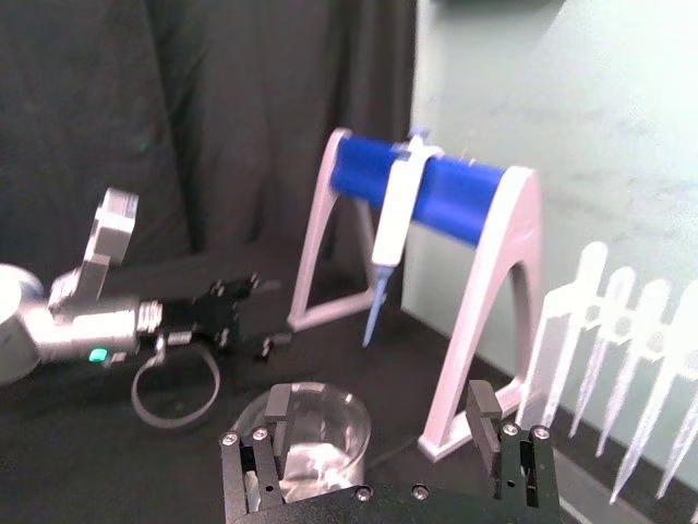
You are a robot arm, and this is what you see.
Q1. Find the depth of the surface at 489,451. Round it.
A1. 5 inches

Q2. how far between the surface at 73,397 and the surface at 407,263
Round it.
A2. 31 inches

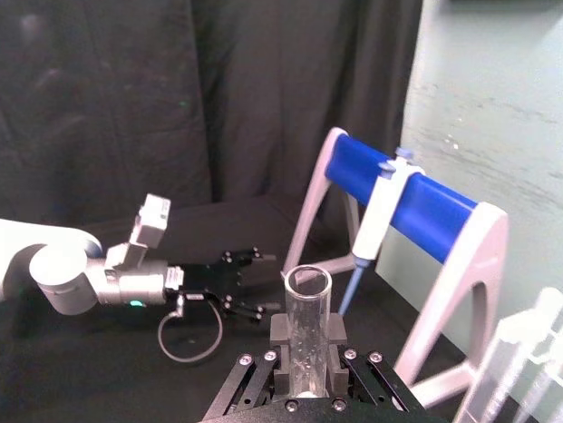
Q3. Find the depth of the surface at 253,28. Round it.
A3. 29 inches

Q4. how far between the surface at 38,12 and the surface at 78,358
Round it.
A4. 22 inches

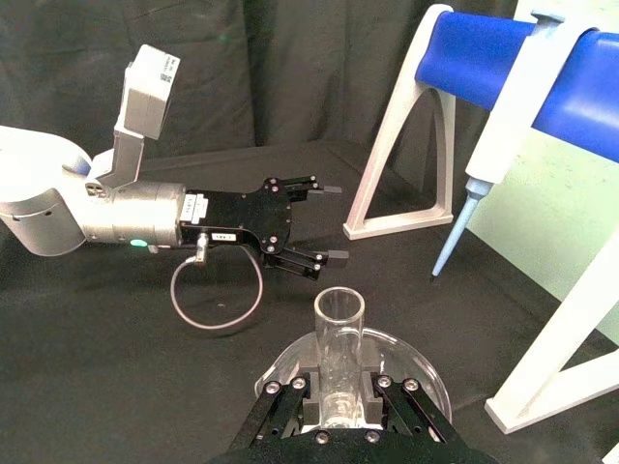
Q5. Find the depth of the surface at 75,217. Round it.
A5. 12 inches

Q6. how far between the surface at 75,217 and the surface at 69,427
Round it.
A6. 6 inches

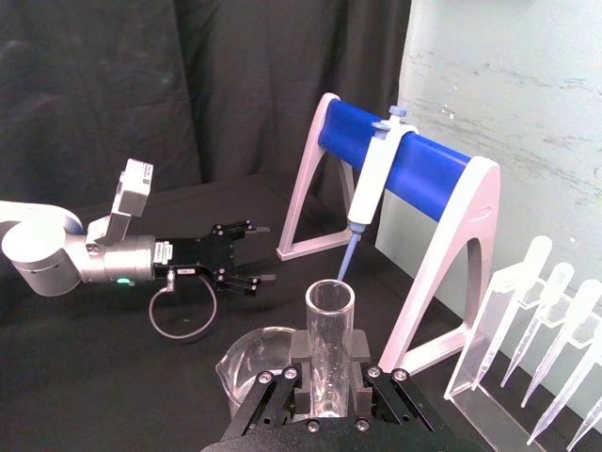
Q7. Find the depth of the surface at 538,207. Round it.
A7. 27 inches

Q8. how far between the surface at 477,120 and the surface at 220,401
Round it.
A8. 27 inches

